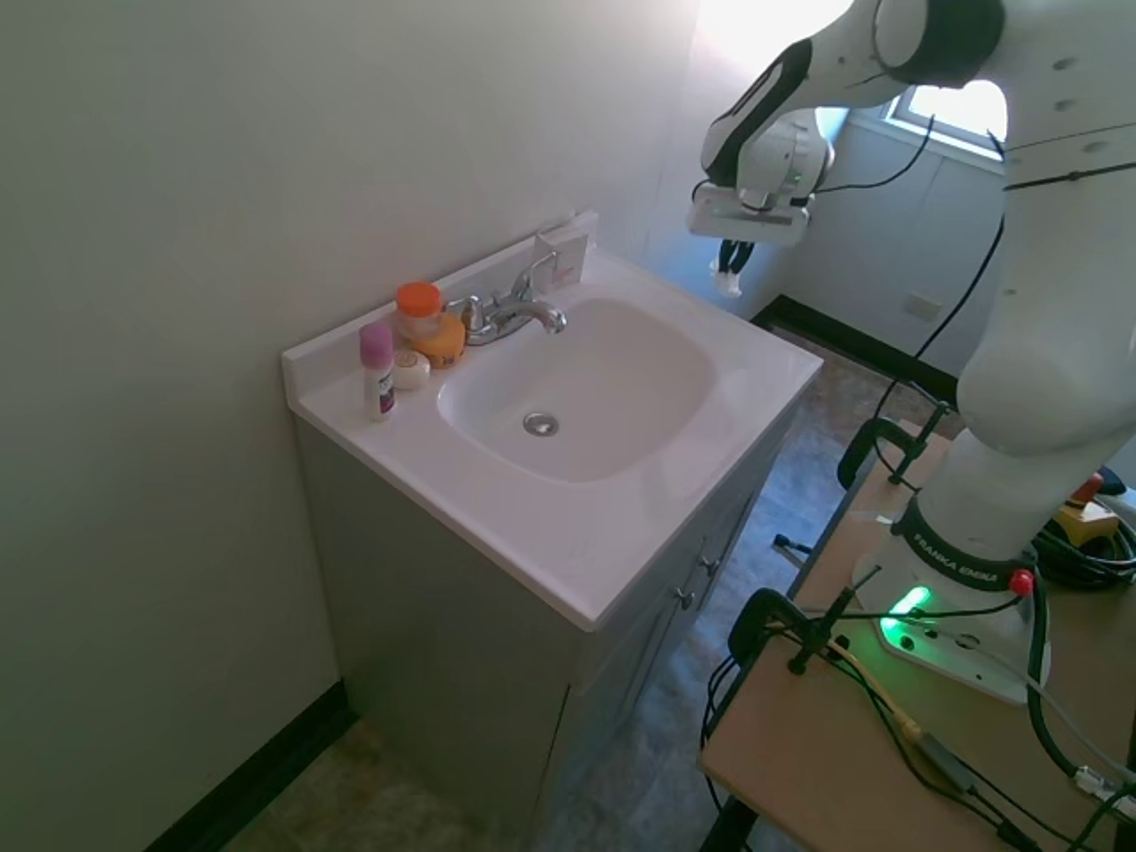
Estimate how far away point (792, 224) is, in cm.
115.6
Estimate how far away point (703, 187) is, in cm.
111.6
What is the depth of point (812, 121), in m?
0.973
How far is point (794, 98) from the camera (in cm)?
82.3
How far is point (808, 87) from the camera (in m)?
0.803
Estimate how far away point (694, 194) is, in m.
1.124
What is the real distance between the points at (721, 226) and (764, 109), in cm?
30.1
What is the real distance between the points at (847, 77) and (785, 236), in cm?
41.0
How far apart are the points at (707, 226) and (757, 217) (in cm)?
8.2
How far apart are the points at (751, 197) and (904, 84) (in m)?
0.342
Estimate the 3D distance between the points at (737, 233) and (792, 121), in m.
0.216
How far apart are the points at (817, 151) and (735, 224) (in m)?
0.209
